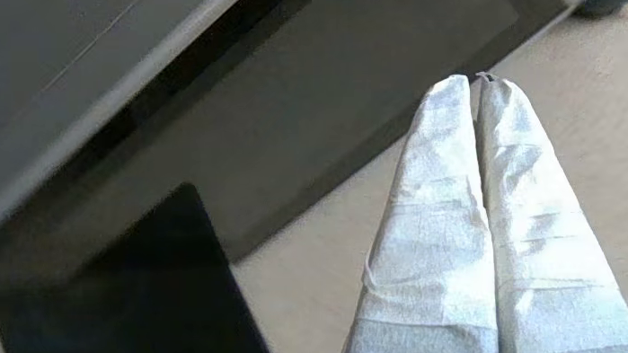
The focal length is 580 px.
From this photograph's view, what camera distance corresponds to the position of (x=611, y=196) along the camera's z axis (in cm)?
40.6

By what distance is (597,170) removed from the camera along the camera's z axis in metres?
0.413

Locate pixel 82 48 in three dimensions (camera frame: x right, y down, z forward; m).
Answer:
(-0.097, -0.055, 0.260)

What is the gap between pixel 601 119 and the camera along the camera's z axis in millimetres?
413

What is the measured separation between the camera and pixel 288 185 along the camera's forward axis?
43.1 centimetres

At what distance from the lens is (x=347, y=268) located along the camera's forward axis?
0.495m

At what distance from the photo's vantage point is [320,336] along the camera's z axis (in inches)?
19.98

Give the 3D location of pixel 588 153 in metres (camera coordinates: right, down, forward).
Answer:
(0.211, -0.017, 0.417)

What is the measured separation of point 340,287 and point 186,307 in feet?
0.537

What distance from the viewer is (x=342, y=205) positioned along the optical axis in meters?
0.498

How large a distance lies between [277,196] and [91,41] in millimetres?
204

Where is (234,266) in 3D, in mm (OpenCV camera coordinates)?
(-70, 81, 555)

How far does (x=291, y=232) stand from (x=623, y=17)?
12.91 inches

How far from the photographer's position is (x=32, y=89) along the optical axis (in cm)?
27.5

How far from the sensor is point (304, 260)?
1.693 feet

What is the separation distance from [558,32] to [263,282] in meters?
0.332
